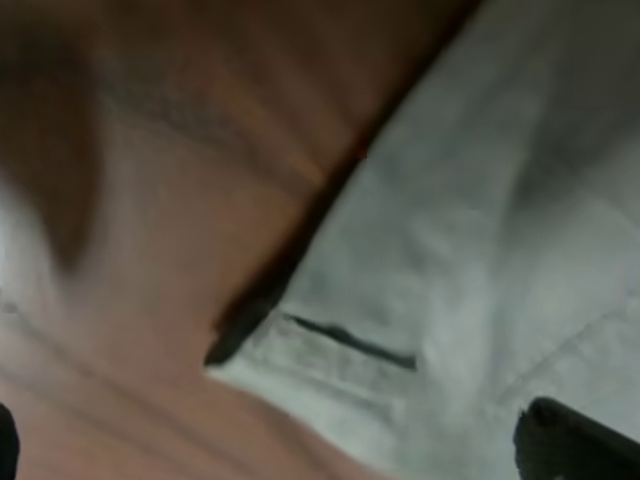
### The fabric at (542, 261), relative to the gripper: left side or right side?
right

### i need the depth for the fabric at (542, 261)
In cm, please. Leave out the unit.
14.9

### In the wrist camera's image, what's the vertical gap between the fabric at (542, 261) and the gripper's pointing direction? In cm, please. Leave out the unit. Count down as positive.
-0.2

